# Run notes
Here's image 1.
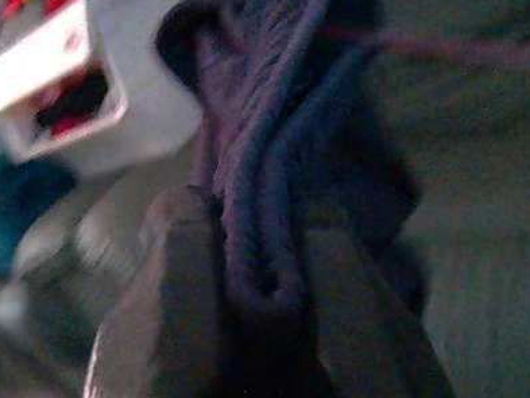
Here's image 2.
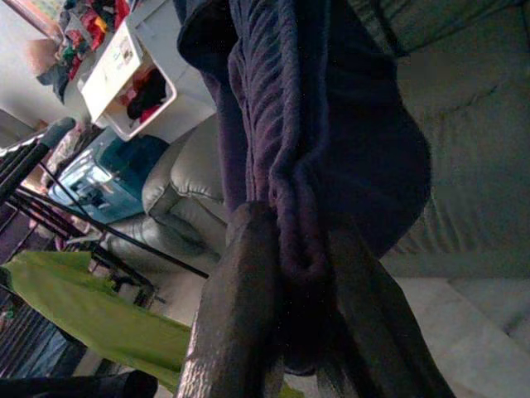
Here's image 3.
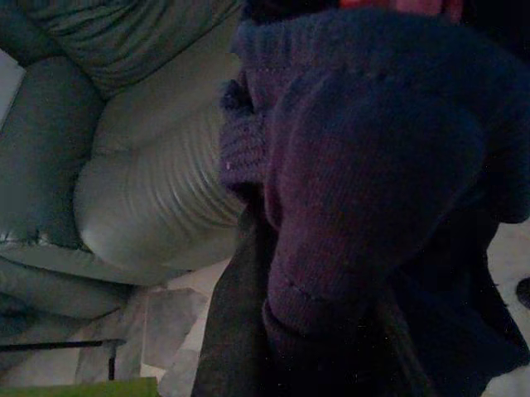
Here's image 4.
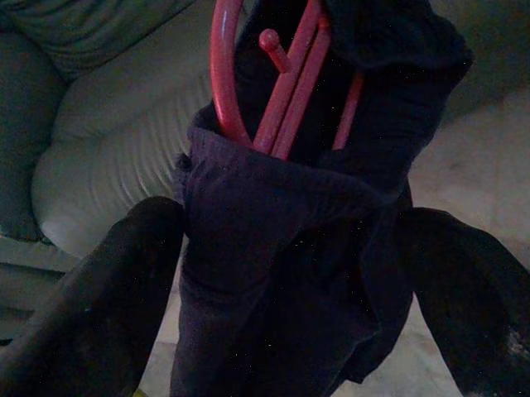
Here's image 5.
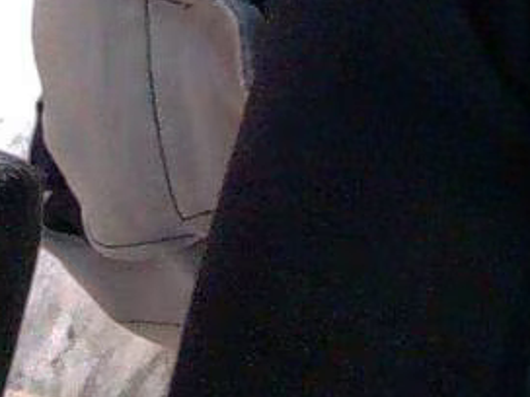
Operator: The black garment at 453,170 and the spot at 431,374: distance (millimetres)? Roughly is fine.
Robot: ~26 millimeters
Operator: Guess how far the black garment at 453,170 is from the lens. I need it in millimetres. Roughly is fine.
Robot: ~103 millimeters
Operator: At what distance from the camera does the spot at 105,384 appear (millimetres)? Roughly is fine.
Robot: ~872 millimeters
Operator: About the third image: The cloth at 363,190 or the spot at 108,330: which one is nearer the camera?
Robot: the cloth at 363,190
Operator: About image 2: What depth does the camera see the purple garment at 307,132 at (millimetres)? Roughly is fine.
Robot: ~95 millimeters
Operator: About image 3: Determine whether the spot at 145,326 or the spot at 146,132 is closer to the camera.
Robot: the spot at 146,132
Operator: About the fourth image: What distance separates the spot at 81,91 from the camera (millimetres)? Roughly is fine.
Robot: ~805 millimeters
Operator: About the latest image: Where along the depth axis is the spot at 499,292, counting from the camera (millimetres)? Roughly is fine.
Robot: ~100 millimeters
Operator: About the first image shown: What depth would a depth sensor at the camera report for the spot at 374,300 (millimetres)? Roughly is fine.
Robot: ~66 millimeters
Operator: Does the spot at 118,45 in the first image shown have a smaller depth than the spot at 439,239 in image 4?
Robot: no
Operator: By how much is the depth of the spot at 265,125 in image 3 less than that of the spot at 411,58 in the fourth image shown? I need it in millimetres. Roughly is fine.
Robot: 45 millimeters
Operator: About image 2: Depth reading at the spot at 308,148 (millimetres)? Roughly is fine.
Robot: ~92 millimeters
